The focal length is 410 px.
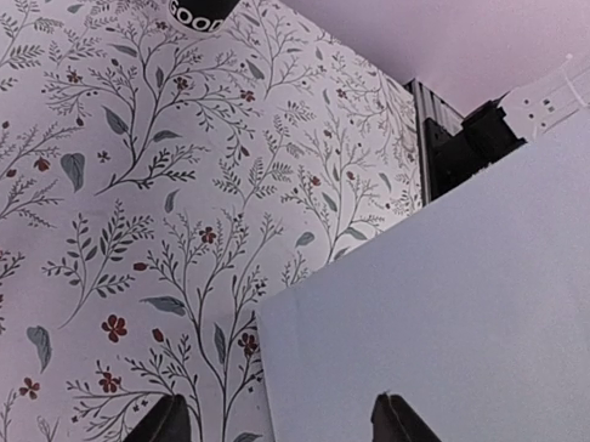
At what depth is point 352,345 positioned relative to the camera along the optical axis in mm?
212

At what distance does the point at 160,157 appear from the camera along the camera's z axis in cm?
32.3

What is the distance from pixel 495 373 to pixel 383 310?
0.070 metres

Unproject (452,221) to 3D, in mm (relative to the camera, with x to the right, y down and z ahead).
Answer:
(75, 1, 189)

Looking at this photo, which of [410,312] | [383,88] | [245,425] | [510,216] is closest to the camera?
[510,216]

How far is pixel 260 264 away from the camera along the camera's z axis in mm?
330

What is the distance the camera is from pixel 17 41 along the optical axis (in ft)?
0.943

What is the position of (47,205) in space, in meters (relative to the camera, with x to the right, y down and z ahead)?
(-0.169, -0.009, 0.250)

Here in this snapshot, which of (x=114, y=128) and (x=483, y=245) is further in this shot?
(x=114, y=128)

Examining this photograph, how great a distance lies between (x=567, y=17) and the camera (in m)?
0.579

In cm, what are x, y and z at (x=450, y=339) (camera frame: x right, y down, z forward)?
(6.9, 5.2, 16.9)

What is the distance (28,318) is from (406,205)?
0.412m

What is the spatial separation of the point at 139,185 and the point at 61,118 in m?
0.086

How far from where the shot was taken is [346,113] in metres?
0.515

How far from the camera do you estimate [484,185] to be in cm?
18.1

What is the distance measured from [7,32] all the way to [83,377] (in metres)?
0.305

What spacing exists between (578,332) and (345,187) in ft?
1.071

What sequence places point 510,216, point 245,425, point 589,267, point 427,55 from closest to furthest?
point 589,267
point 510,216
point 245,425
point 427,55

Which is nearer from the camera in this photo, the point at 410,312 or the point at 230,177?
the point at 410,312

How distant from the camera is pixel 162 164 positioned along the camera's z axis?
0.320 metres

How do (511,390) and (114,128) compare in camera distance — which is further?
(114,128)

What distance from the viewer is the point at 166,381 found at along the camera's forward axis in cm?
24.4

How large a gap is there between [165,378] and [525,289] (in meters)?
0.212
